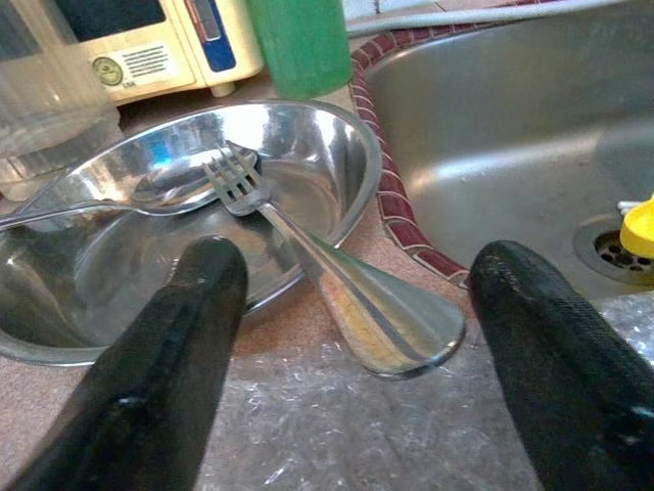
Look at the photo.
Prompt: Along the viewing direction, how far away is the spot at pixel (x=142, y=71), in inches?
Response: 10.9 in.

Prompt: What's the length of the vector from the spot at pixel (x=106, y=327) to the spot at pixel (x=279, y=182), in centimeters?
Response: 9.8 cm.

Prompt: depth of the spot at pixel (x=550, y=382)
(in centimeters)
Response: 6.9 cm.

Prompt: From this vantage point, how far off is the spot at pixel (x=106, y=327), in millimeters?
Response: 155 mm.

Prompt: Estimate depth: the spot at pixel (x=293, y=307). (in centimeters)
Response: 13.4 cm.

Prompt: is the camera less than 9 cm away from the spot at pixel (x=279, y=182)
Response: Nope.

